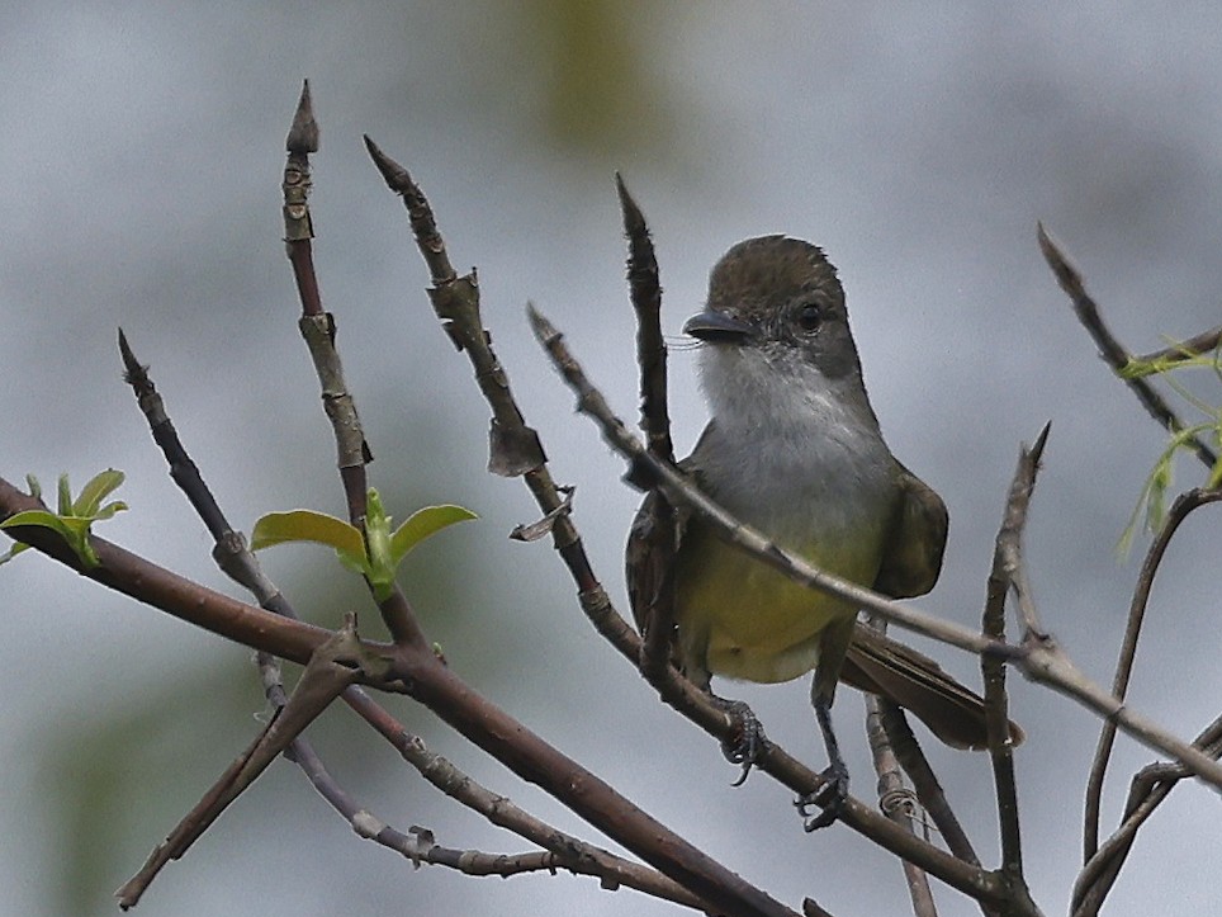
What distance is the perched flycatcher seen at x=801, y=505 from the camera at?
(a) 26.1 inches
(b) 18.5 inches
(a)
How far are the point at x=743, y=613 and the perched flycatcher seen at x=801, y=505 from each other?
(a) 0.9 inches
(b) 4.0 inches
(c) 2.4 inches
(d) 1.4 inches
(d)
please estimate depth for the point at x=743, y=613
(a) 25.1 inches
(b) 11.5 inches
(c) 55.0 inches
(a)
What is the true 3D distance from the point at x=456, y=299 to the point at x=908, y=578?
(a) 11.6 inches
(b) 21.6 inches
(a)
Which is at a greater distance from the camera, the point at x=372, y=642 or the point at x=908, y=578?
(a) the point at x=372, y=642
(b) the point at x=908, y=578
(b)
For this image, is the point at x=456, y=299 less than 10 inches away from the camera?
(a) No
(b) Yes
(a)
